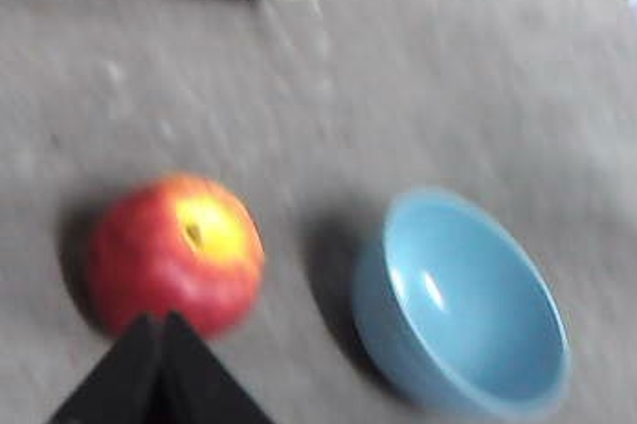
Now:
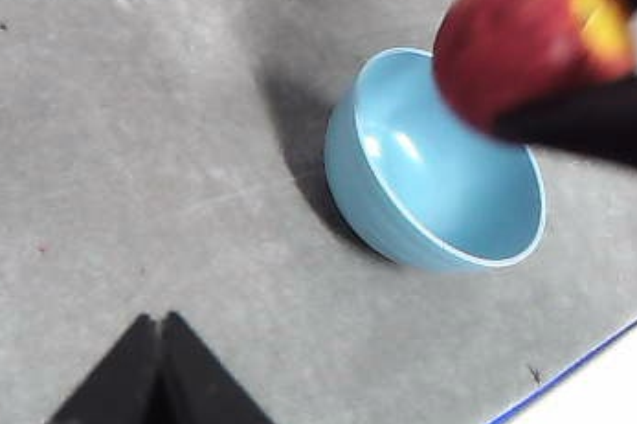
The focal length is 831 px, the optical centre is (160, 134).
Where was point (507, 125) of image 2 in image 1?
moved
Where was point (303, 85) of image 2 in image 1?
[333, 223]
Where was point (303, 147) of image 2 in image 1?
[331, 283]
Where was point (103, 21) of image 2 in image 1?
[147, 145]
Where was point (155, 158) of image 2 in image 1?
hidden
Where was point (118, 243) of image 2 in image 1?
hidden
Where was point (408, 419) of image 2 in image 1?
out of view
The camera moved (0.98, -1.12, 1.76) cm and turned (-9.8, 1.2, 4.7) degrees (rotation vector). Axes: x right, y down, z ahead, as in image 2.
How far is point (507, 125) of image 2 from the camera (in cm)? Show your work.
Same point in image 1: it moved, so can't triangulate
Depth ≈ 30.8 cm
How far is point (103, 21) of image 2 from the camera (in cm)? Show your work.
Same point in image 1: (147, 145)
Lens distortion: small
Without the rotation = (147, 145) rotated by (9.8, -1.2, -4.7) degrees = (124, 4)
Disparity in x = 124 - 103 = 21 px
Pixels from centre = 124 - 160 = -36 px
Depth = (focal length · move right - pixels from centre · move ahead) / disparity = (831 · 0.98 - (-36) · 1.76) / 21 = (814.38 - (-63.36)) / 21 = 877.74 / 21 = 41.8 cm
